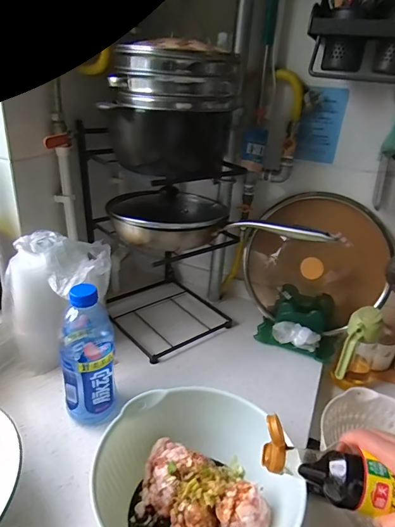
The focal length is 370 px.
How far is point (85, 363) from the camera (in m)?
0.570
